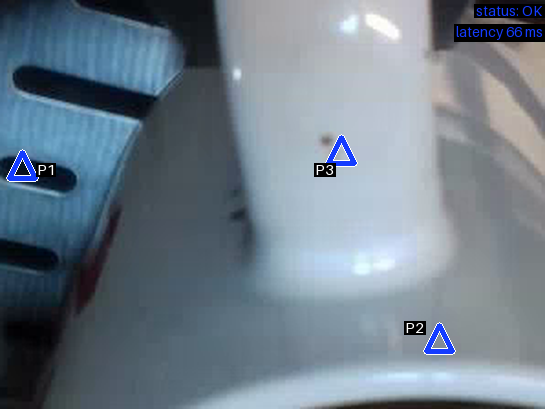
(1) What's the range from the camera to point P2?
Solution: Approximately 8.6 cm.
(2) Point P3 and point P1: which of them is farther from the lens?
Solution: Point P1.
